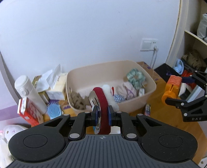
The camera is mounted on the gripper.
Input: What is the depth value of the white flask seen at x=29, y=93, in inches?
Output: The depth is 10.3 in.
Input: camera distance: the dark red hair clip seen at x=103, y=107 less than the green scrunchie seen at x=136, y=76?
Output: yes
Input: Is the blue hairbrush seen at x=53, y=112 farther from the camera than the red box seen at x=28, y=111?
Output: yes
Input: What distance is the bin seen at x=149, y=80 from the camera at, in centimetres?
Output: I'd estimate 34.0 cm.
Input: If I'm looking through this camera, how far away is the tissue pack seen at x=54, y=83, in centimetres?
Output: Depth: 37.9 cm.
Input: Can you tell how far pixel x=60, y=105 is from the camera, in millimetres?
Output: The camera is 390 mm from pixel x=60, y=105.
